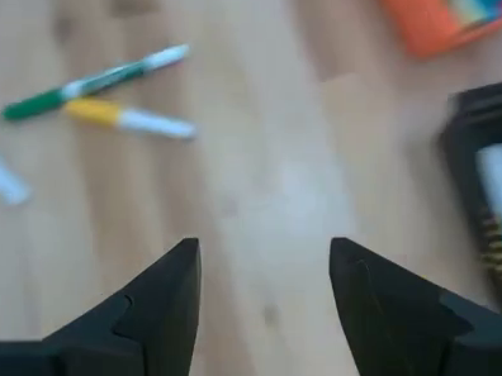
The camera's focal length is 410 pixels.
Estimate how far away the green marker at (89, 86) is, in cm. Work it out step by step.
Physical span ≈ 13.6 cm
Edge pixels: (4, 117), (188, 50)
Span in pixels = √((188 - 4)² + (117 - 50)²) = 196 px
Distance from the camera = focal length × physical span / span in pixels = 410 × 13.6 / 196 = 28.4 cm
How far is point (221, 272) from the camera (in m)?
0.269
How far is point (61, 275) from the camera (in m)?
0.266
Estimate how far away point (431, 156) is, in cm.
28.8
